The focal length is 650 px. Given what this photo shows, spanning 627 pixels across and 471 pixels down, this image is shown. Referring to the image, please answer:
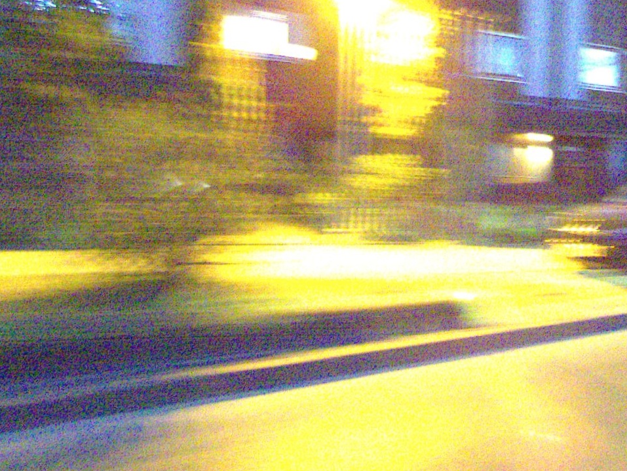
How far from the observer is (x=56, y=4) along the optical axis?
913 centimetres

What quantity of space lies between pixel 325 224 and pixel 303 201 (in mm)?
3067

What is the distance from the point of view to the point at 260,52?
16.4 m

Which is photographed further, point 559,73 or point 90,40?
point 559,73

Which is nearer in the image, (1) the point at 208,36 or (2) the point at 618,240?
(2) the point at 618,240

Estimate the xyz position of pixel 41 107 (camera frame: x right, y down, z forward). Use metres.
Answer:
(-3.69, -1.72, 9.81)

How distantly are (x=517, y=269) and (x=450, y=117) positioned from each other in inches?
137

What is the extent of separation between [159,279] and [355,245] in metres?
5.33

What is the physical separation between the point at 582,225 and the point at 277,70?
10110mm

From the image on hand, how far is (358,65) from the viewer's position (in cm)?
1103

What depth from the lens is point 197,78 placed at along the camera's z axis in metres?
10.1

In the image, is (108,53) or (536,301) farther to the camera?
(108,53)

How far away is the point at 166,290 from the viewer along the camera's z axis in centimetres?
574

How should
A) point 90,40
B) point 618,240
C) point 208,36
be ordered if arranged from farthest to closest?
1. point 208,36
2. point 90,40
3. point 618,240

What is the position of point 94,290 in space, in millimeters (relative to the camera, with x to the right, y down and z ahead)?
(-1710, 409, 5682)

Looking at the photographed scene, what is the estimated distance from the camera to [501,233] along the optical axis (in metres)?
12.0

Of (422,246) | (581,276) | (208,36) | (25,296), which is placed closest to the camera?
(25,296)

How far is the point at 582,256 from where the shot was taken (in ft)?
27.2

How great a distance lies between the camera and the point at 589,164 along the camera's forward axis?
50.7 ft

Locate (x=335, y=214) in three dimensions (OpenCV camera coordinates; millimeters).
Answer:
(390, -338, 10918)

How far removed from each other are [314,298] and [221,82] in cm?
543

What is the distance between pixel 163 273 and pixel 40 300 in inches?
35.1

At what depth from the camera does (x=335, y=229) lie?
1092 centimetres
